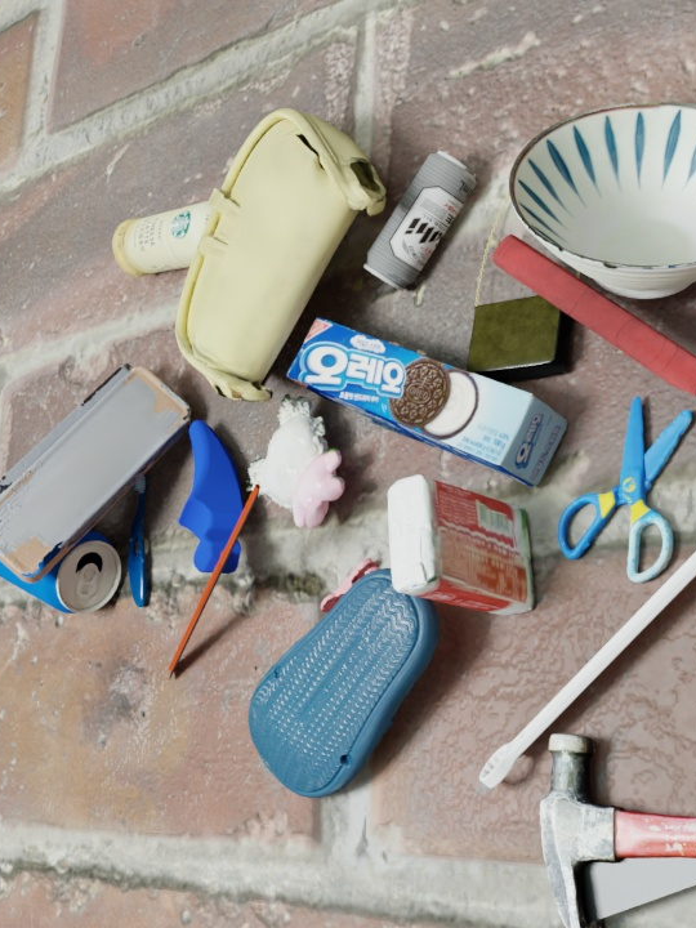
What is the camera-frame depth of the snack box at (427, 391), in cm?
88.3
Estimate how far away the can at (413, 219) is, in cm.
93.4
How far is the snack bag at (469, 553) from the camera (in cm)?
79.3
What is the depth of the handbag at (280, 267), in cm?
96.8
